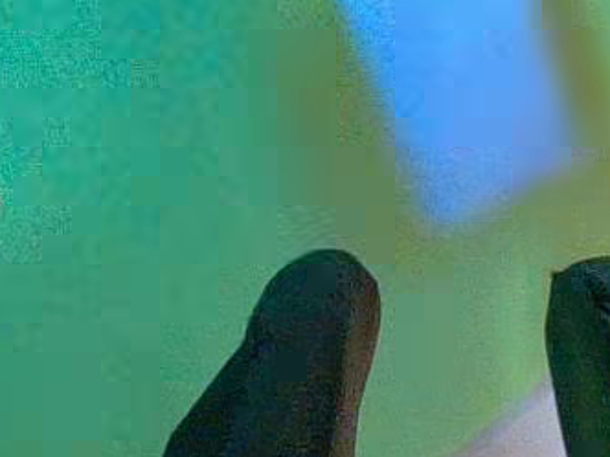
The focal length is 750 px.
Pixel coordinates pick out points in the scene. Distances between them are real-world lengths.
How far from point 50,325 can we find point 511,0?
0.622 feet

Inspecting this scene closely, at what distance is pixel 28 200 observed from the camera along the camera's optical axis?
19.8cm

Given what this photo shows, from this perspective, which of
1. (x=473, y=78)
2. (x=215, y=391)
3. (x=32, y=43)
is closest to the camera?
(x=215, y=391)

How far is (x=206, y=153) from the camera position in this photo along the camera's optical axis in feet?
0.73

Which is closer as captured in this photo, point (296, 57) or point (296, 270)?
point (296, 270)

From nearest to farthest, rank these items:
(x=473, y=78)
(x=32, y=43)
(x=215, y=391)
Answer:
(x=215, y=391) < (x=32, y=43) < (x=473, y=78)

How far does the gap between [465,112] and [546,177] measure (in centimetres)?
6.5

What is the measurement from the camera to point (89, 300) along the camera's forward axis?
21.7 centimetres

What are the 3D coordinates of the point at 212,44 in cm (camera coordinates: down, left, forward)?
(-5.0, 2.5, 21.1)

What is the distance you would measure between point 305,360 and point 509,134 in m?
0.24

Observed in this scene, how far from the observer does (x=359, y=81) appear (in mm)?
243

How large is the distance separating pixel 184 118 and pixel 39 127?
3.8 centimetres

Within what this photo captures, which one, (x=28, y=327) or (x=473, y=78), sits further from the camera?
(x=473, y=78)

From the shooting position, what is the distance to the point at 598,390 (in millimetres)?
77

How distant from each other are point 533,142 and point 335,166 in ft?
0.34

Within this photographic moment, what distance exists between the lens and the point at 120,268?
0.22 meters

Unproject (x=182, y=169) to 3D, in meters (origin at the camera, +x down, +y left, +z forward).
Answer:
(-0.017, 0.034, 0.219)

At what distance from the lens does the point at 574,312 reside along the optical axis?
87 millimetres

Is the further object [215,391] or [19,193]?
[19,193]

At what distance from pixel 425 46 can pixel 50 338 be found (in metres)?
0.15

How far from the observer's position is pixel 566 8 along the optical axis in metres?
0.29

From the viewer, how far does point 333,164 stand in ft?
0.81

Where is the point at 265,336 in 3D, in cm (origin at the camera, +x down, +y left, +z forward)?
(1.1, 0.4, 8.0)
